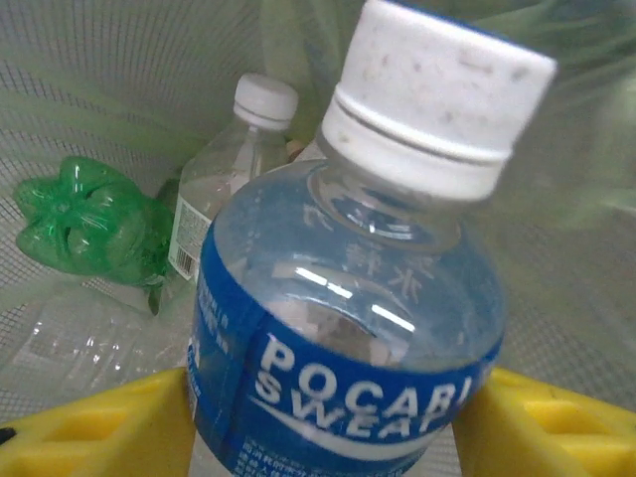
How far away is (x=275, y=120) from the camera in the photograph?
199mm

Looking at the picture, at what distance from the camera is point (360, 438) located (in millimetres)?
65

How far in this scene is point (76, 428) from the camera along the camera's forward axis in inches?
2.78

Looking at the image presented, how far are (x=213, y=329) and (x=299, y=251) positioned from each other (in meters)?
0.020

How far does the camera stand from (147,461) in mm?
69

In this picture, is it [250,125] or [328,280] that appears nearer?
[328,280]

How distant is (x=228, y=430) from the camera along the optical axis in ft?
0.236

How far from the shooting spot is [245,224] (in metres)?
0.071

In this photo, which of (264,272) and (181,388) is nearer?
(264,272)

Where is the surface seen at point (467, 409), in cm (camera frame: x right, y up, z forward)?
(3.2, -3.7, 8.4)

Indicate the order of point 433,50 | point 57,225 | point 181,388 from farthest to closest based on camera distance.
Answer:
point 57,225, point 181,388, point 433,50

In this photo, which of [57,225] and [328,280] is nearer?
[328,280]

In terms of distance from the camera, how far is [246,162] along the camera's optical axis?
20.5 cm

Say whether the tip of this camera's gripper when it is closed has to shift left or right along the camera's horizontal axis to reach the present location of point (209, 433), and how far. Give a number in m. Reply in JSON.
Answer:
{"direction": "left", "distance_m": 0.023}

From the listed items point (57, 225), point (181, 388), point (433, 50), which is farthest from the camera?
point (57, 225)

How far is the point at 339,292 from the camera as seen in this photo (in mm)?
61

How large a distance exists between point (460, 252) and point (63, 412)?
0.260 ft

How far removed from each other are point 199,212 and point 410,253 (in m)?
0.164

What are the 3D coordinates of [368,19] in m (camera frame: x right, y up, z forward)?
(0.008, 0.034, 0.059)

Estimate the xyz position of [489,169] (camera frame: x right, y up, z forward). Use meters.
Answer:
(0.027, 0.011, 0.062)

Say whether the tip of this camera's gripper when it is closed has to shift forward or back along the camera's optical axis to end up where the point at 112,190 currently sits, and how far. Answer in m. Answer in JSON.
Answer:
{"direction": "forward", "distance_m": 0.112}

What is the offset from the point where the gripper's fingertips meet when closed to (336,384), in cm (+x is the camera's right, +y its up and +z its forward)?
(0.2, 1.3, -3.4)

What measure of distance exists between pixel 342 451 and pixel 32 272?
212 millimetres

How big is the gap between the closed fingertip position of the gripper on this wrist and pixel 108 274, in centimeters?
16.6

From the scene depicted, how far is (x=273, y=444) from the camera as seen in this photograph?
0.224 ft

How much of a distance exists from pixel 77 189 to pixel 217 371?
0.570 ft
